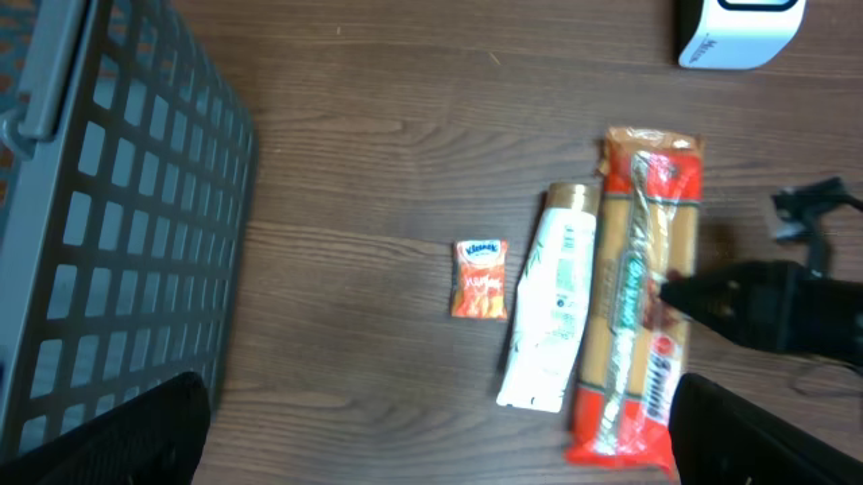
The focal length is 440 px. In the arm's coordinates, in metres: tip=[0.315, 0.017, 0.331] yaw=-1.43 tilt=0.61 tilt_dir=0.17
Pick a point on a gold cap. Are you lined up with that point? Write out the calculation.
Gold cap: at (571, 196)
Spot straight below the gripper: (439, 329)
Error right in the image ≈ 0.123 m
Error up in the image ≈ 0.125 m
Image right, in the arm's axes = (cos(yaw), sin(yaw)) = (cos(-1.43), sin(-1.43)) = (0.140, -0.990)
Image up, in the arm's axes = (-sin(yaw), cos(yaw)) = (0.990, 0.140)
Move = error right * image right + error up * image up = 0.123 * (0.140, -0.990) + 0.125 * (0.990, 0.140) = (0.141, -0.104) m
New position = tip + move = (0.315, 0.017) + (0.141, -0.104) = (0.456, -0.087) m
Length of the move = sqrt(0.141^2 + (-0.104)^2) = 0.175 m
Lined up (within 0.02 m)? 0.175 >= 0.02, so no
